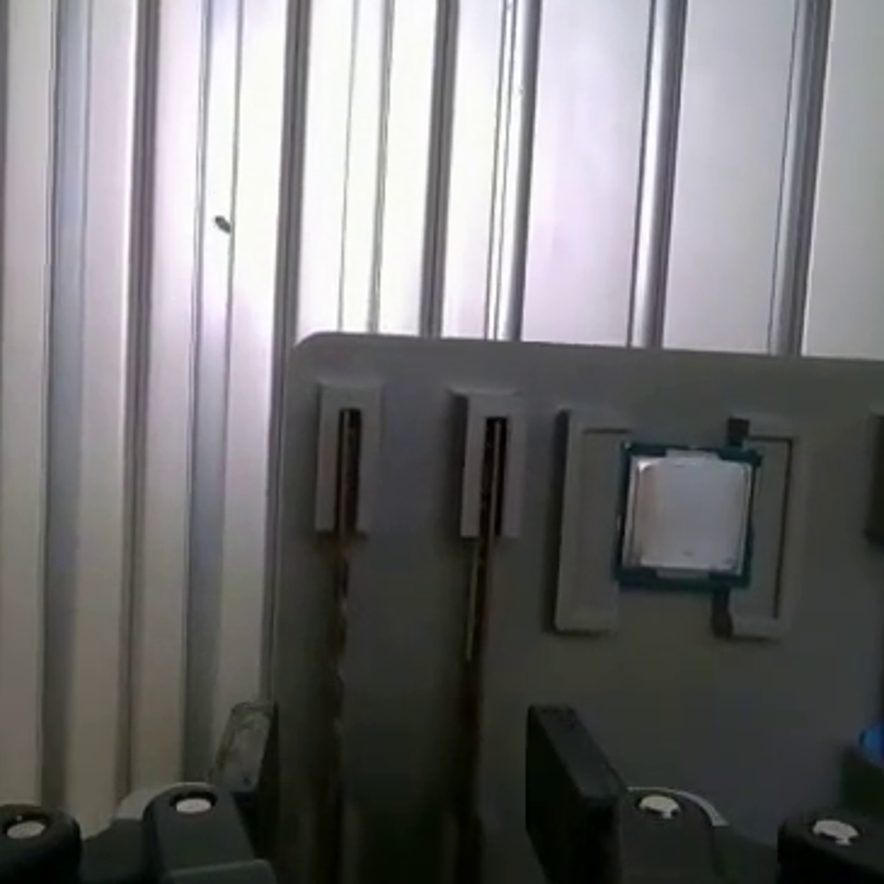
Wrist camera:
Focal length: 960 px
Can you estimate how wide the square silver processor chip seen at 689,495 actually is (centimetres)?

approximately 3.3 centimetres

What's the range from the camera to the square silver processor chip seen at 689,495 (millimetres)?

approximately 247 millimetres

